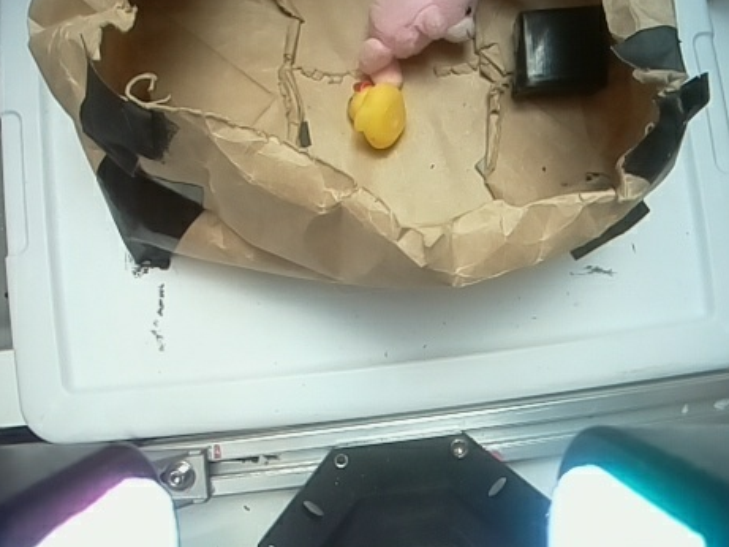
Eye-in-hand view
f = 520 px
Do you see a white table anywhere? yes
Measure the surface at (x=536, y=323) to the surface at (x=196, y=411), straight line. 19.1 centimetres
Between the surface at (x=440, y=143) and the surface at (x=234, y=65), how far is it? 12.3 centimetres
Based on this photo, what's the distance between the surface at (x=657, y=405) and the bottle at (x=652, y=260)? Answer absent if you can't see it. absent
